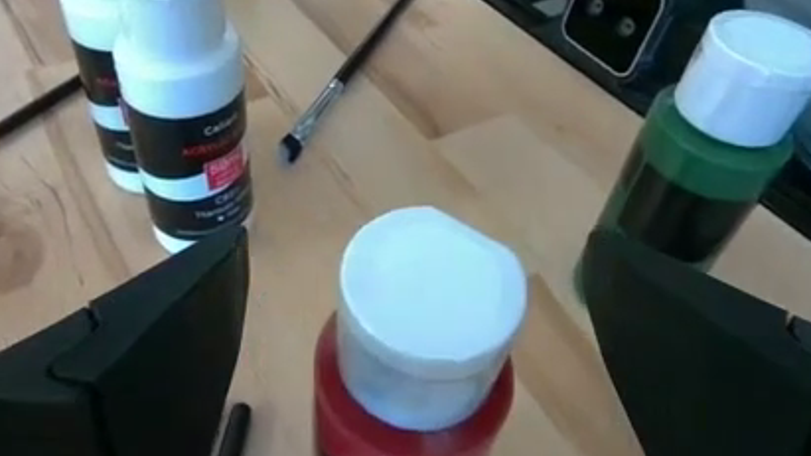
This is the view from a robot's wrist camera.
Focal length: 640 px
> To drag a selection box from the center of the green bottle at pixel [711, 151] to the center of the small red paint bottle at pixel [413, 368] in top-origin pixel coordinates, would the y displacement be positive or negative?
positive
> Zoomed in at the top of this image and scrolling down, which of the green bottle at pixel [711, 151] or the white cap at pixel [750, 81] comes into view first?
the white cap
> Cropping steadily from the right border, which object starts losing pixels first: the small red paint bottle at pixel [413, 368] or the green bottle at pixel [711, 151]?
the green bottle
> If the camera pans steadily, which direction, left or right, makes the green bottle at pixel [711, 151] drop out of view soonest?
left
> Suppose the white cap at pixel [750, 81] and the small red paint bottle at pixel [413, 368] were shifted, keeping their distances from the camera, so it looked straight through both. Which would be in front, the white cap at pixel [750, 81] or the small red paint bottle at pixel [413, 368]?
the small red paint bottle
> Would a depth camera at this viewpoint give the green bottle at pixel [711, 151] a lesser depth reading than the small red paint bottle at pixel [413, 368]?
no
